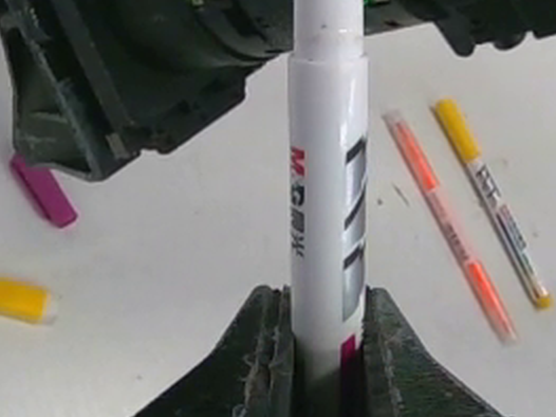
Prompt: How far does the spot at pixel column 265, row 189 lie from the point of view of this shot? [mm] Format: JSON
Response: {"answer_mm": 440}

Prompt: What is the distance between the camera and the spot at pixel column 499, row 329? [mm] Format: JSON
Response: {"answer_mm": 464}

Prompt: How far does the camera sit from the spot at pixel column 142, row 288? [mm] Format: JSON
Response: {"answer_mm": 391}

